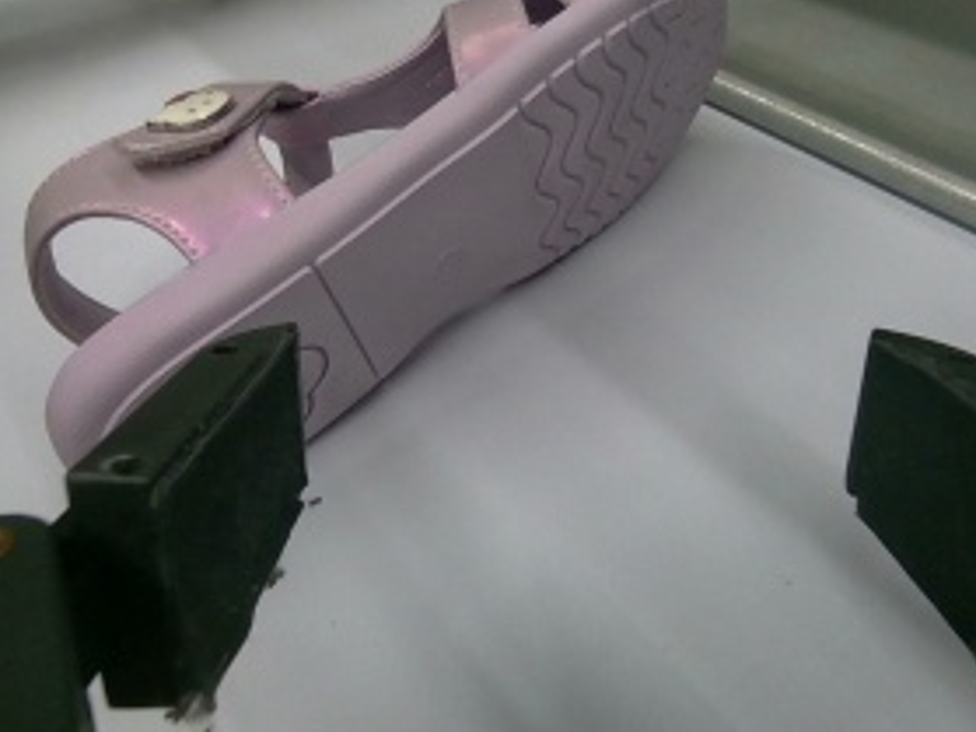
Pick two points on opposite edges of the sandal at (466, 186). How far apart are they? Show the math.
Actual size: about 16.4 cm
Endpoints: (62, 331), (702, 103)
Size in pixels = sqrt((702 - 62)^2 + (331 - 103)^2) = 679 px
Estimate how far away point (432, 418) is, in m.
0.17
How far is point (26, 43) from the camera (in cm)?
32.0
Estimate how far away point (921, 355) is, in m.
0.09
